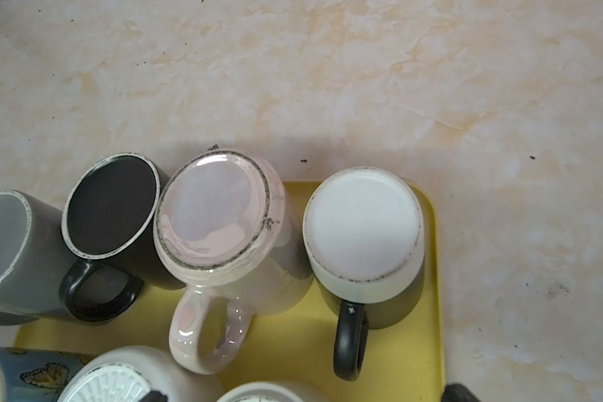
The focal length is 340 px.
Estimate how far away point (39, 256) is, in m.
0.233
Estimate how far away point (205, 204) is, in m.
0.202
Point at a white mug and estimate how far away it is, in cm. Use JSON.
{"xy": [229, 243], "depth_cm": 18.9}
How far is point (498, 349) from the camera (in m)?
0.244
